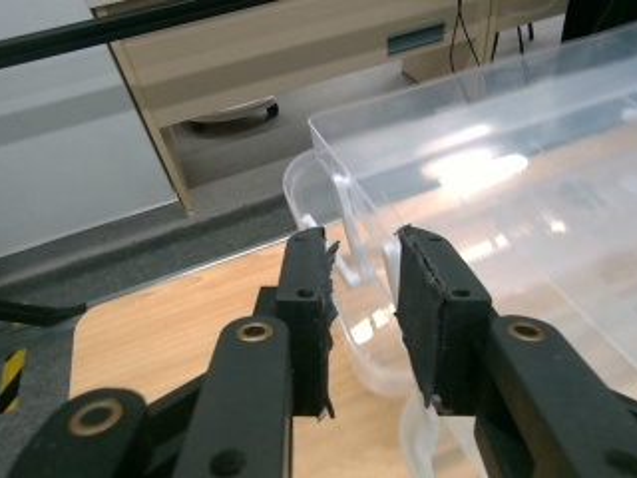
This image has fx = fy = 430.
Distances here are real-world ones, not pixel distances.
Between pixel (450, 431) and pixel (68, 253), the distance is 143 cm.
Between pixel (54, 299) and pixel (70, 311), the distance is 13 cm.
Measured from the camera, the closer of pixel (68, 253) and pixel (233, 162) is pixel (68, 253).
Along the camera's viewing axis, pixel (450, 431) is 31 cm out.
In this image, the depth of pixel (70, 311) is roughly 123 cm.
Pixel (92, 128) has a depth from the camera of 121 cm.
